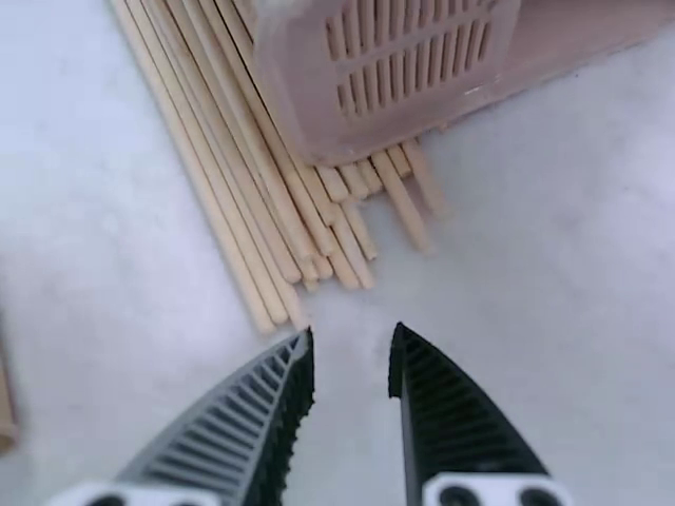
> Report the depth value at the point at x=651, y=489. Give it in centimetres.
I'd say 12.0 cm.
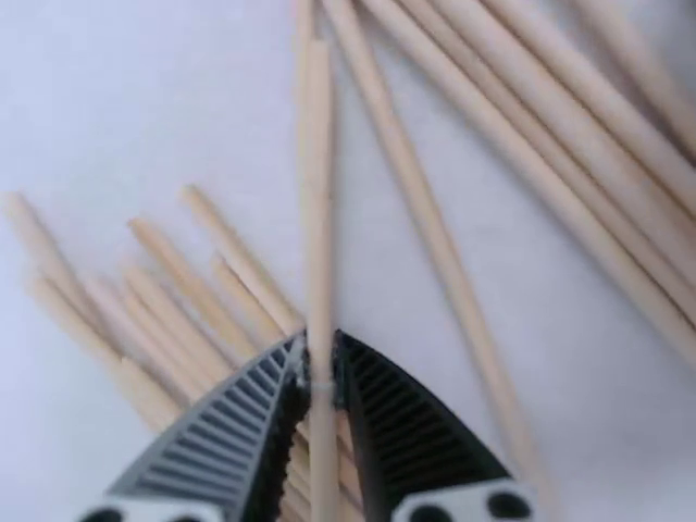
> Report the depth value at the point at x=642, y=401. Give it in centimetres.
I'd say 12.0 cm.
